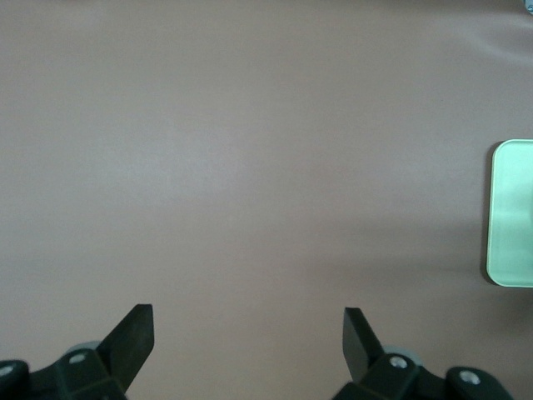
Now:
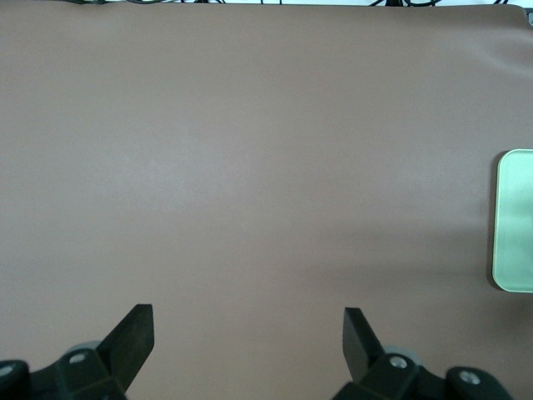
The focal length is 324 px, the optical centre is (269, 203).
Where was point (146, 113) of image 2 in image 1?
[131, 106]
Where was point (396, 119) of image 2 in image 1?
[388, 110]
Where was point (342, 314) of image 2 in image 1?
on the gripper
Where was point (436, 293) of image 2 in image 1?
[429, 289]
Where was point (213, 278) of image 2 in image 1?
[201, 274]
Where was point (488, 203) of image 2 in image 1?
[483, 196]
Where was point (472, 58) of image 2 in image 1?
[466, 46]
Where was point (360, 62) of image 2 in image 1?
[350, 51]
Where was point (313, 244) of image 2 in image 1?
[303, 239]
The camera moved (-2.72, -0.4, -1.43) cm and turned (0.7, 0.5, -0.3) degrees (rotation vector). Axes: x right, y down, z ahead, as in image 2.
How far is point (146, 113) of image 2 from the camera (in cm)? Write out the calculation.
Same point in image 1: (131, 106)
Lens distortion: small
With the camera's turn undone = (131, 106) rotated by (-0.7, -0.5, 0.3) degrees = (129, 109)
Parallax in x = 129 - 146 = -17 px
Pixels from centre = 129 - 269 = -140 px
Depth = (focal length * move right - pixels from centre * move ahead) / parallax = (324 * (-2.72) - (-140) * (-1.43)) / (-17) = (-881.28 - 200.2) / (-17) = -1081.48 / (-17) = 63.6 cm
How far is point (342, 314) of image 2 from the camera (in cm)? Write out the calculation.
Same point in image 1: it moves with the camera, so can't triangulate
Estimated depth ≈ 61.6 cm
